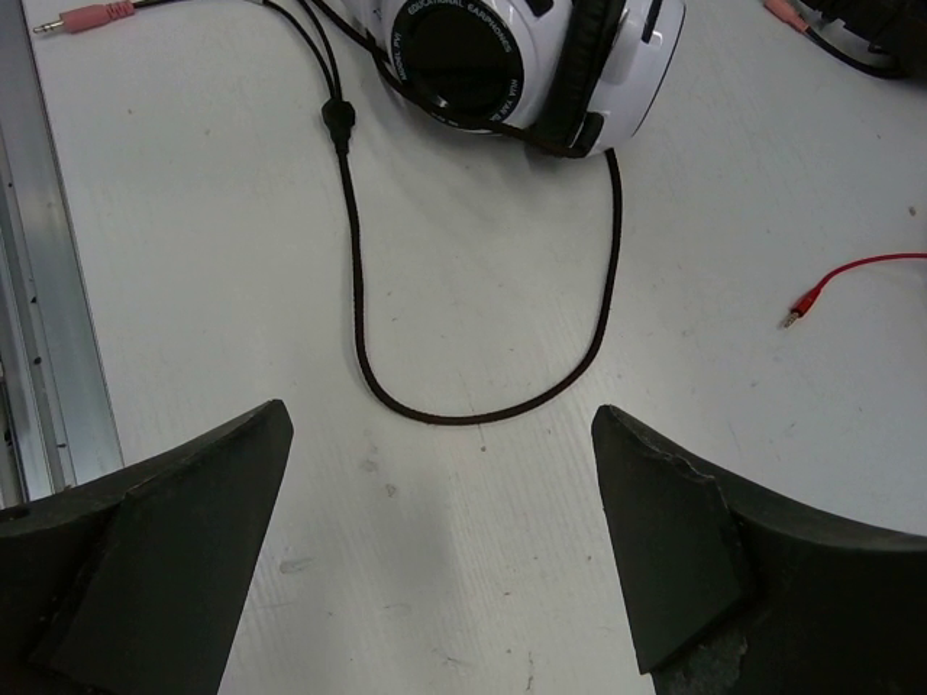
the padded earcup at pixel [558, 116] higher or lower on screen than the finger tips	higher
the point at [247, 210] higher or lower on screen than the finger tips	higher
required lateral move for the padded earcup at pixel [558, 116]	right
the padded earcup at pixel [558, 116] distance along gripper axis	17.3 cm
